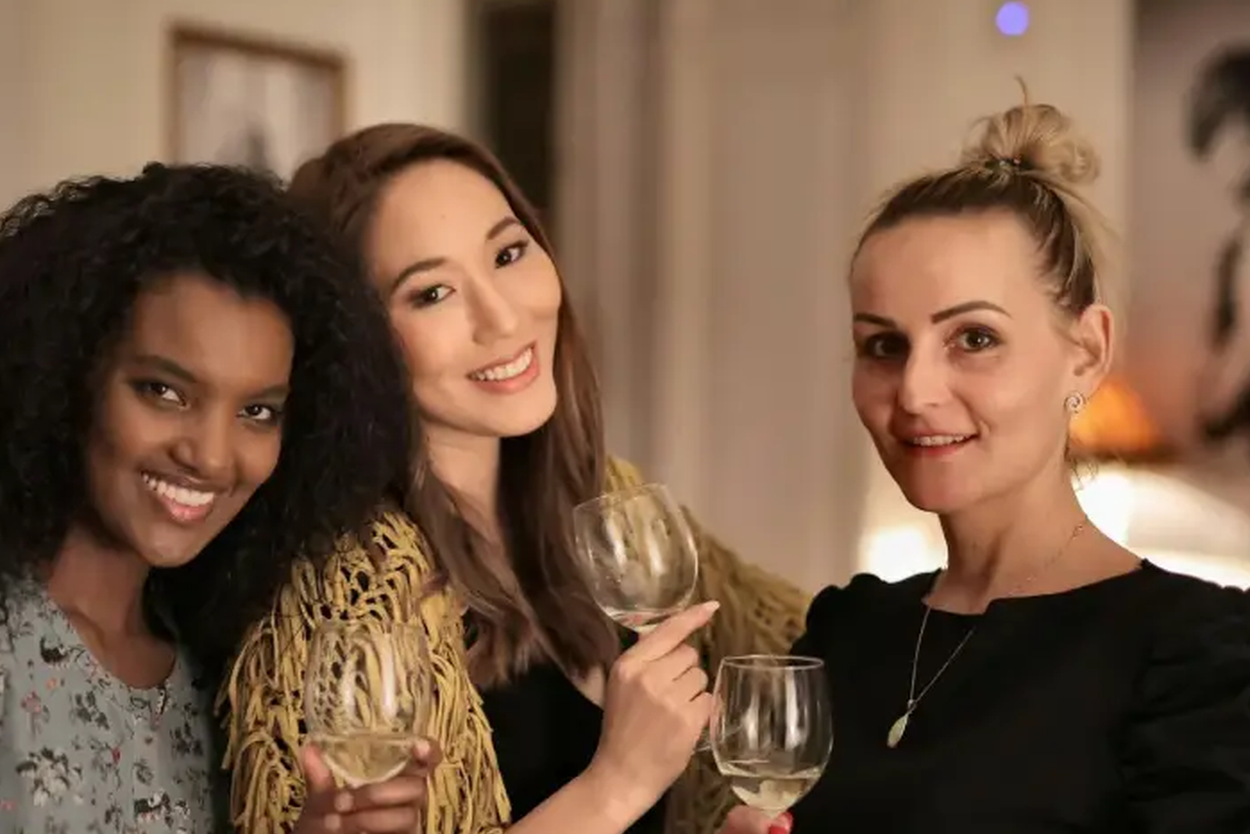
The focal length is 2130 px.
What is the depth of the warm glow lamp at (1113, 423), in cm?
555.1
